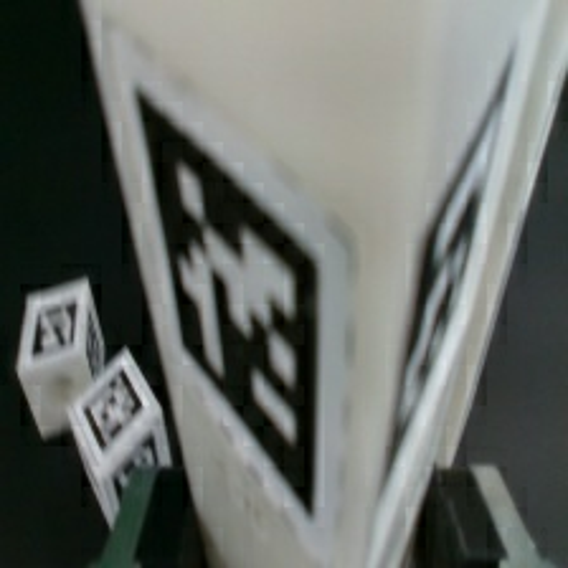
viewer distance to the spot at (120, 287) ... 25.6 cm
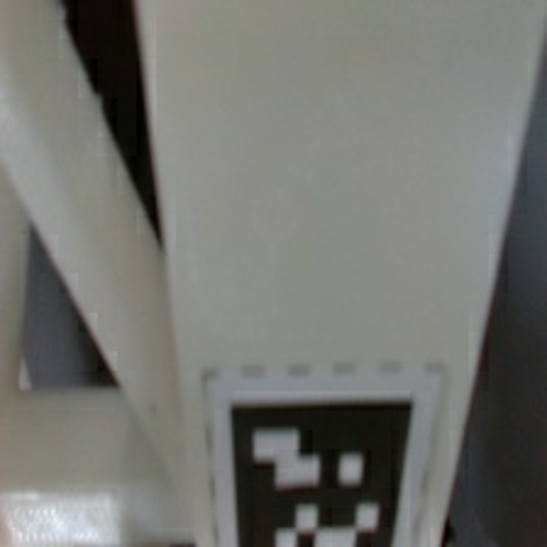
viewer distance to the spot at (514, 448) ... 10.8 cm
